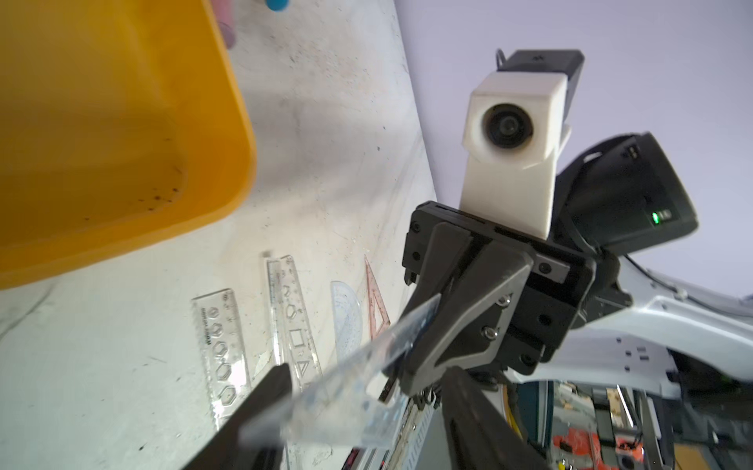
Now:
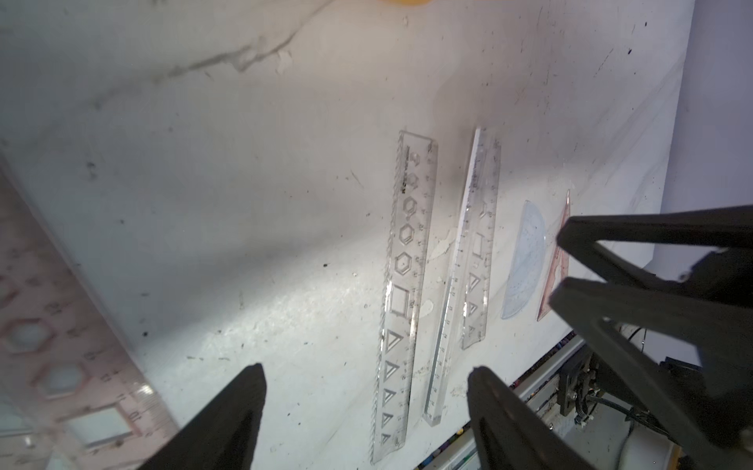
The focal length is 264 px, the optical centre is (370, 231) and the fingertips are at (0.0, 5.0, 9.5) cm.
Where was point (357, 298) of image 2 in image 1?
[187, 453]
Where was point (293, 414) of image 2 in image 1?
out of view
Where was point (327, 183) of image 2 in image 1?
[124, 380]
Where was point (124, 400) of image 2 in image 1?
out of view
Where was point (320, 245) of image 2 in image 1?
[131, 435]
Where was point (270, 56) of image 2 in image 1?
[26, 317]
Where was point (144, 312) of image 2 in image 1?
out of view
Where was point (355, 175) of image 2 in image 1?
[154, 357]
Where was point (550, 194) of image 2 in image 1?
[350, 266]
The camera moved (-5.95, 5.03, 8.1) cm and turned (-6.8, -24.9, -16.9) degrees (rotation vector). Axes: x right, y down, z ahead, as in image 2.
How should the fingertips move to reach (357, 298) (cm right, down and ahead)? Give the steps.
Match in image 1: (187, 453)
Lens distortion: small
Without the rotation = (187, 453) rotated by (6.8, 24.9, 16.9) degrees = (293, 338)
Shift in x = 293 − 357 = -64 px
Pixels from centre = 293 − 370 = -77 px
Depth = (focal length × move right − pixels from centre × move ahead) ÷ shift = (264 × (-5.95) − (-77) × 8.1) ÷ (-64) = (-1570.8 − (-623.7)) ÷ (-64) = -947.1 ÷ (-64) = 14.8 cm
Right of the camera ≈ -0.7 cm
Down from the camera ≈ 3.5 cm
From the fingertips = (right, down, depth) − fingertips = (-0.7, 3.5, 14.8) − (0.0, 5.0, 9.5) = (-0.7, -1.5, 5.3) cm
Is that point where the fingertips would close? no
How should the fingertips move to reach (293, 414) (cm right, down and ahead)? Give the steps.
Match in image 1: out of view, so can't triangulate
Estimated depth ≈ 14.5 cm
Right of the camera ≈ -4.2 cm
Down from the camera ≈ 9.4 cm
From the fingertips = (right, down, depth) − fingertips = (-4.2, 9.4, 14.5) − (0.0, 5.0, 9.5) = (-4.2, 4.4, 5.0) cm
Is that point where the fingertips would close? no
